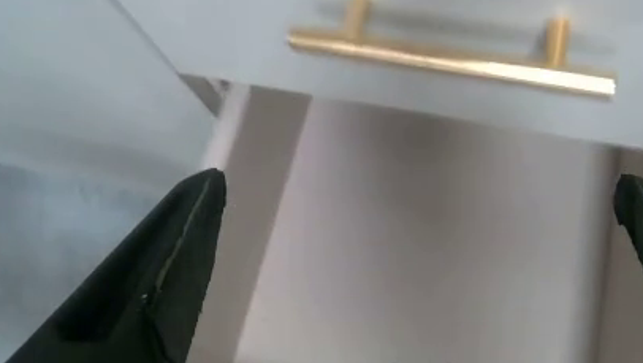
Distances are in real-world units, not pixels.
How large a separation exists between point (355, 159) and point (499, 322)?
20.2cm

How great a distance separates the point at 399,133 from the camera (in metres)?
0.501

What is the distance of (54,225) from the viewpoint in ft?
3.142

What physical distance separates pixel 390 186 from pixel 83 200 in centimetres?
66.6

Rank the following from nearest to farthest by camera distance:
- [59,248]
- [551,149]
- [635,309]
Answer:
[635,309] → [551,149] → [59,248]

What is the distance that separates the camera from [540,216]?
449mm

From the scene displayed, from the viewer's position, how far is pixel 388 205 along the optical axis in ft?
1.593

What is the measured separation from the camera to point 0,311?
3.126 ft

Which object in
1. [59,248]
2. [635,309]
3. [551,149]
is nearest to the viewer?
[635,309]

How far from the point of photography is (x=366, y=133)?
0.510 m

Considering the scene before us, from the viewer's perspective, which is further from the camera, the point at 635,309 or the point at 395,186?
the point at 395,186

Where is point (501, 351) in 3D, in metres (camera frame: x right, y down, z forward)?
(0.155, 0.147, 0.427)

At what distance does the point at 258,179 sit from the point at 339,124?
11.2 centimetres

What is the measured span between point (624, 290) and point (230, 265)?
315 mm

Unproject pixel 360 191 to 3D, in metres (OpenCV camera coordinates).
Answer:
(0.038, 0.009, 0.496)

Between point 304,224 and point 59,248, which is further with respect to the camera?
point 59,248

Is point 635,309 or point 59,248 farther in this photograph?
point 59,248

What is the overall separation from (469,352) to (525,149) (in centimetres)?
19.2

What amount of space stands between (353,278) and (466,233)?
111 mm

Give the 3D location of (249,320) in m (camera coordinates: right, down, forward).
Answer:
(-0.065, 0.129, 0.486)

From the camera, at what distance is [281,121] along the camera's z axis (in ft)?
1.538

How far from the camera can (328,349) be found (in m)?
0.464

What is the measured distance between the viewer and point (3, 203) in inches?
39.20
